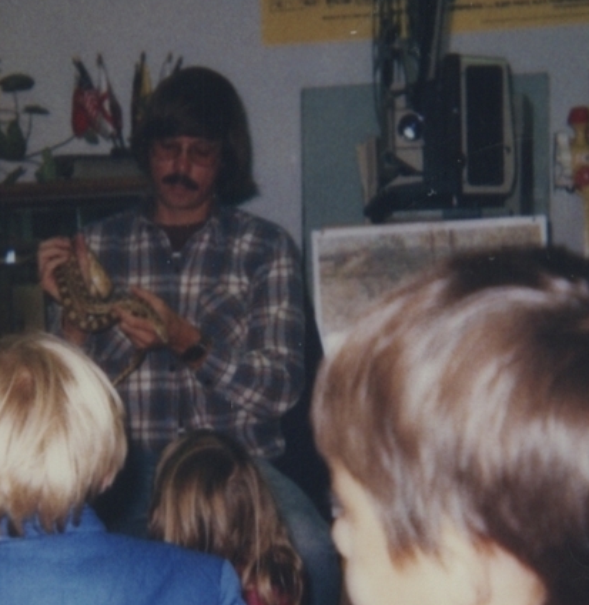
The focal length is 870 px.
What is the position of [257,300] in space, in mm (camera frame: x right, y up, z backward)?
(-94, 4, -2190)

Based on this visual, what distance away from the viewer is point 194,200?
7.54ft

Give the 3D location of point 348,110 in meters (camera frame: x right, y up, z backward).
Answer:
(0.19, 0.68, -3.22)

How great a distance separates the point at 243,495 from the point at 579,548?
1.05 m

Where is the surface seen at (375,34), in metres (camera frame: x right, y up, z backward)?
(0.27, 0.89, -3.02)

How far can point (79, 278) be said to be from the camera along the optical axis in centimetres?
209

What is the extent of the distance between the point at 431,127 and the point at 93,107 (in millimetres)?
1302

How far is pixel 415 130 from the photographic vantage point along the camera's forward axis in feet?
8.44

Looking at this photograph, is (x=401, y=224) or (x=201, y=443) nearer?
(x=201, y=443)

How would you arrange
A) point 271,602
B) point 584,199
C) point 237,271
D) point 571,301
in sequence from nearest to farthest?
point 571,301, point 271,602, point 237,271, point 584,199

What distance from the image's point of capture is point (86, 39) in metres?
3.32

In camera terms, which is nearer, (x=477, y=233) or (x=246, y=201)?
(x=477, y=233)

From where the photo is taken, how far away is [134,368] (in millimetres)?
2110

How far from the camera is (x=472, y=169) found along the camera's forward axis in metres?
2.45

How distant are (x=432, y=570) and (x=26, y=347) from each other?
2.02 feet

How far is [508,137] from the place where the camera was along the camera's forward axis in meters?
2.45

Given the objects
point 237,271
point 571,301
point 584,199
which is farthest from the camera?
point 584,199

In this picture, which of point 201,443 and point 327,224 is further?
point 327,224

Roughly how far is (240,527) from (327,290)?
4.15ft

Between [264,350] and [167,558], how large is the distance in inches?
47.7

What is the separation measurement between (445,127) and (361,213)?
776 mm

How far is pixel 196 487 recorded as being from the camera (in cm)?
149

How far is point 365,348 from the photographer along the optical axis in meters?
0.52
